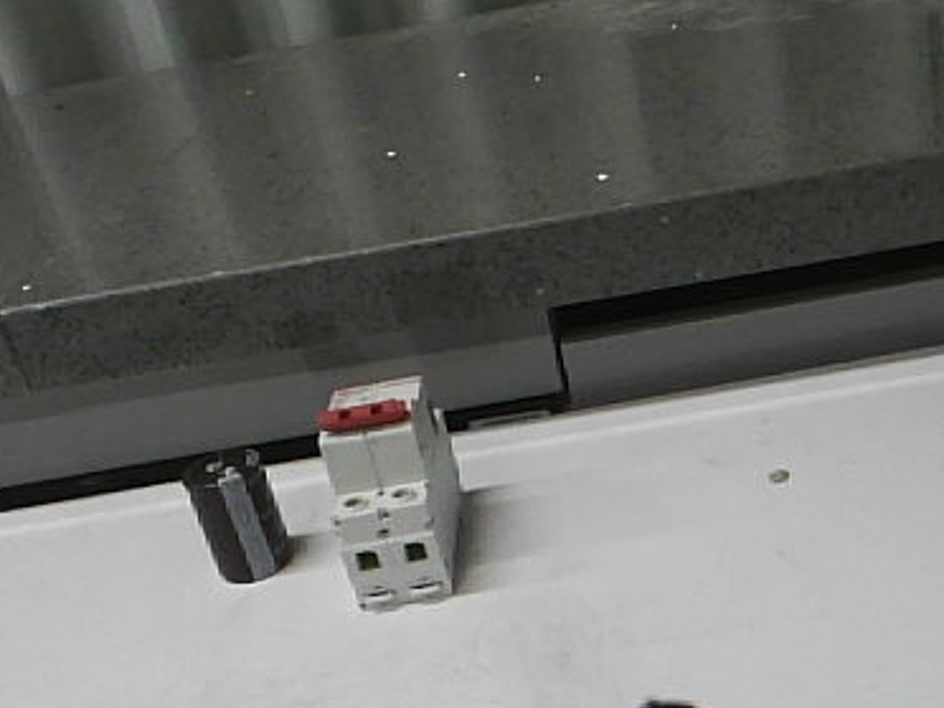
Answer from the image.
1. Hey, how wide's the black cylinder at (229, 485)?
1.1 in
